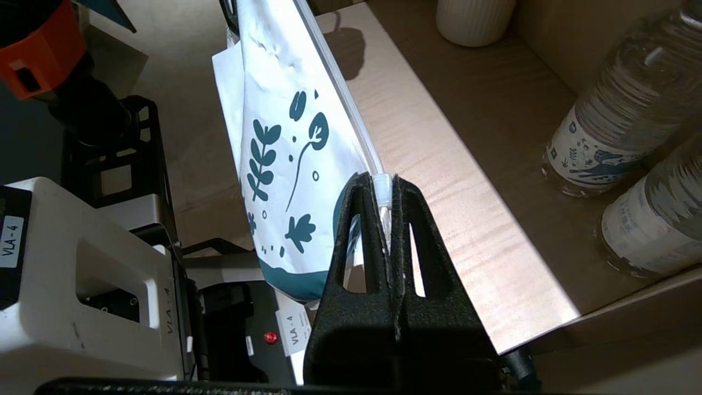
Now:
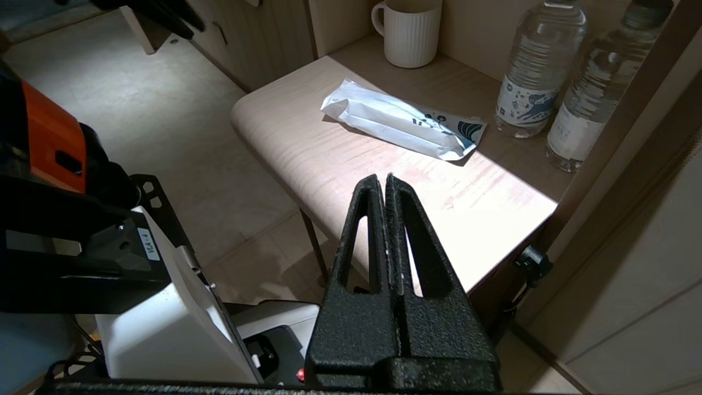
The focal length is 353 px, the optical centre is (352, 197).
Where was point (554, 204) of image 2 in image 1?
[573, 312]
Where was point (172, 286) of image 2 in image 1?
[16, 308]
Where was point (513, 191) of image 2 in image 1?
[522, 274]
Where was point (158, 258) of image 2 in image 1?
[15, 263]
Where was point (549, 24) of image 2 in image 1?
[669, 55]
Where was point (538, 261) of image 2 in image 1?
[522, 375]
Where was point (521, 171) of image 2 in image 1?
[547, 246]
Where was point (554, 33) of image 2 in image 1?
[675, 71]
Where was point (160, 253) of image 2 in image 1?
[24, 253]
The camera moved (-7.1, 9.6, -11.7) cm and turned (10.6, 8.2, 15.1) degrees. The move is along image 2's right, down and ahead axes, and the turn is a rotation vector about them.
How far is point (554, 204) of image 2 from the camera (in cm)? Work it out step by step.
In image 1: (573, 312)
Lens distortion: small
Corrected for the turn = (573, 312) rotated by (-10.6, -8.2, -15.1) degrees = (549, 320)
Shift in y = 320 - 204 = 116 px
Pixels from centre = 320 - 197 = 123 px
Depth = (focal length * move down - pixels from centre * move ahead) / shift = (353 * 9.6 - 123 * (-11.7)) / 116 = (3388.8 - (-1439.1)) / 116 = 4827.9 / 116 = 41.6 cm
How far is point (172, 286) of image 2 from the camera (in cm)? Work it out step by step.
In image 1: (16, 308)
Lens distortion: small
Corrected for the turn = (16, 308) rotated by (-10.6, -8.2, -15.1) degrees = (-82, 534)
Shift in x = -82 - 172 = -254 px
Pixels from centre = -82 - 352 = -434 px
Depth = (focal length * move right - pixels from centre * move ahead) / shift = (353 * (-7.1) - (-434) * (-11.7)) / (-254) = (-2506.3 - 5077.8) / (-254) = -7584.1 / (-254) = 29.9 cm
